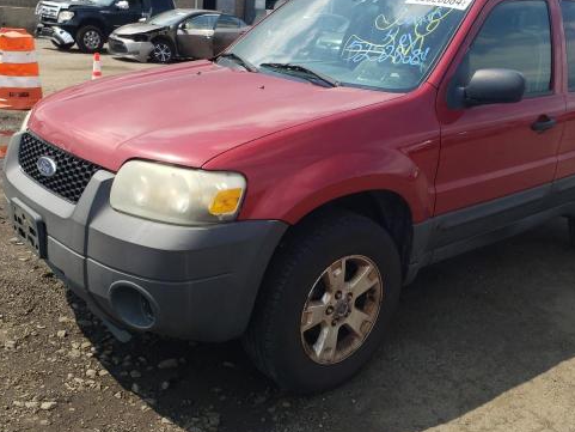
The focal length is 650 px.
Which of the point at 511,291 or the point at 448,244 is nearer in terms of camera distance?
the point at 448,244

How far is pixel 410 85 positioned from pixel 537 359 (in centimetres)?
157

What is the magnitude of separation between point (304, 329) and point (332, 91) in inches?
44.3

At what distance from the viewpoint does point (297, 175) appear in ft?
8.28

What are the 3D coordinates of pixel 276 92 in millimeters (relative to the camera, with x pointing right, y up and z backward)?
(-51, 583, -3085)

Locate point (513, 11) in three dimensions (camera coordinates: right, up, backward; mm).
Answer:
(1255, 1136, -3561)

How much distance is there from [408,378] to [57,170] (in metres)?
1.86

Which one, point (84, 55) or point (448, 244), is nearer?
point (448, 244)

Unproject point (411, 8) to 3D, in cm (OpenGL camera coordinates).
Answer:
(66, 111, -345)

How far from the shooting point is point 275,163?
2481 mm

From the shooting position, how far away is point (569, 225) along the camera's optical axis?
15.8 feet

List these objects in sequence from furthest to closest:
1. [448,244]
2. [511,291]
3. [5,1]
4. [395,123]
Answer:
[5,1]
[511,291]
[448,244]
[395,123]

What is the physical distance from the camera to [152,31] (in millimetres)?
15239

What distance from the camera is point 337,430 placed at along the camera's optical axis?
8.99ft

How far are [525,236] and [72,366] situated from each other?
12.1ft

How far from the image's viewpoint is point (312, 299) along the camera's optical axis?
2798 mm

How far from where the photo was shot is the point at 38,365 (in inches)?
118

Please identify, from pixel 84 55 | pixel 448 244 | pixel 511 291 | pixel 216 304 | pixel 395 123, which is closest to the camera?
pixel 216 304

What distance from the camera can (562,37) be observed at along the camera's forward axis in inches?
153

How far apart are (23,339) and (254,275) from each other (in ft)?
4.57

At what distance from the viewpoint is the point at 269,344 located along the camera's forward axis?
8.68ft

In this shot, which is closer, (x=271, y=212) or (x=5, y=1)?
(x=271, y=212)

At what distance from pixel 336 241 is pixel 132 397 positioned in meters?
1.11
